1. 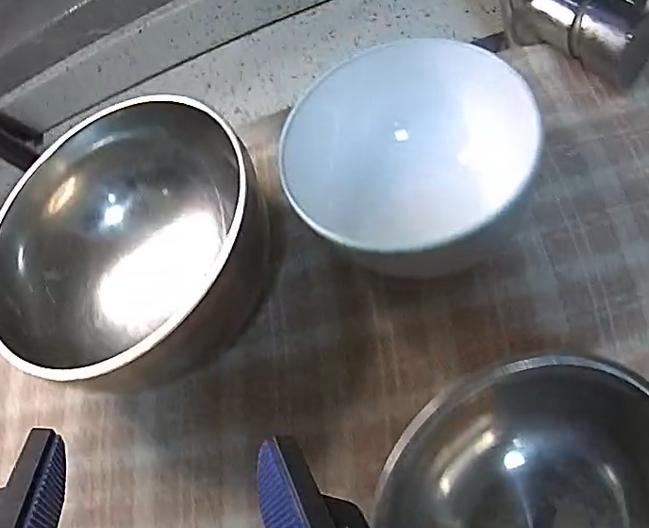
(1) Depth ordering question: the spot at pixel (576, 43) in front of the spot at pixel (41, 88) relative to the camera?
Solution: yes
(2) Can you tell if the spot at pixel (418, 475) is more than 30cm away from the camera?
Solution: no
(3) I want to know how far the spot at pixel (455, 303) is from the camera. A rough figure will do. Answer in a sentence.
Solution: The camera sees the spot at pixel (455, 303) at a depth of 25cm.
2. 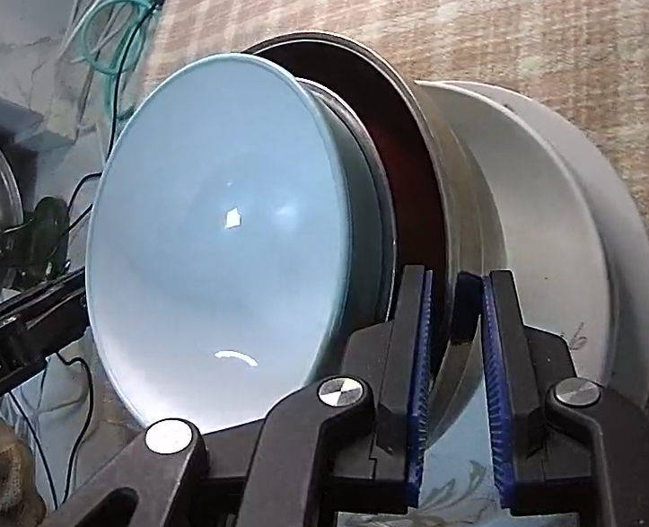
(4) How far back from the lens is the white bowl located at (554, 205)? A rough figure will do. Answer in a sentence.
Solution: From the viewpoint of this photo, the white bowl located at (554, 205) is 17cm away.
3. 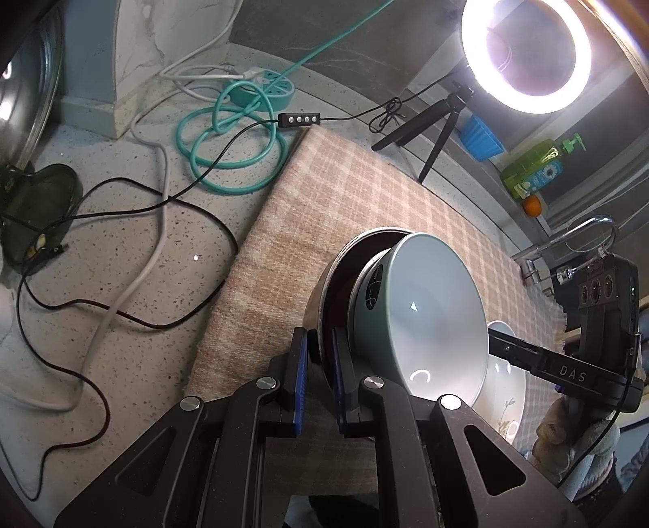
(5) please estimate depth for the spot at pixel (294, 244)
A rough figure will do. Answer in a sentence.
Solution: From where the picture was taken, the spot at pixel (294, 244) is about 22cm away.
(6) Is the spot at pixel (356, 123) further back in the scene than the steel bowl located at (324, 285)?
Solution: yes
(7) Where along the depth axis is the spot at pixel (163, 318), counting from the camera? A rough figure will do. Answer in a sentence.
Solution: The camera depth at the spot at pixel (163, 318) is 18cm.
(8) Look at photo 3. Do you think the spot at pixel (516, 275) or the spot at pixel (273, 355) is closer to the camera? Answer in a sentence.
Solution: In the comparison between the spot at pixel (516, 275) and the spot at pixel (273, 355), the closer to the camera is the spot at pixel (273, 355).
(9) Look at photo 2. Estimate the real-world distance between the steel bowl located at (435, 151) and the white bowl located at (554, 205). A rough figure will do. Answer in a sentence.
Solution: Measured in 3D, the distance from the steel bowl located at (435, 151) to the white bowl located at (554, 205) is 6cm.
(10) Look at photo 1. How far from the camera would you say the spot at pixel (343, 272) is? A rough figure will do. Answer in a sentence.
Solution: The z-distance from the camera to the spot at pixel (343, 272) is 27cm.
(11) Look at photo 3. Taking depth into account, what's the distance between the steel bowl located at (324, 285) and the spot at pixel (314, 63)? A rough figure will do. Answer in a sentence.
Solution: Measured in 3D, the distance from the steel bowl located at (324, 285) to the spot at pixel (314, 63) is 45cm.
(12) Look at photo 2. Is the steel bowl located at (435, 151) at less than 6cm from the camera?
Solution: no
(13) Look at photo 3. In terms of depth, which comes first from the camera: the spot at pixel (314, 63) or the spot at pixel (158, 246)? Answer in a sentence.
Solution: Depth-wise, of the spot at pixel (314, 63) and the spot at pixel (158, 246), the nearer is the spot at pixel (158, 246).
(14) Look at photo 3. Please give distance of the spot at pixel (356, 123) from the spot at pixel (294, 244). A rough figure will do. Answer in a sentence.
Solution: Measured point to point, the spot at pixel (356, 123) and the spot at pixel (294, 244) are 34cm apart.
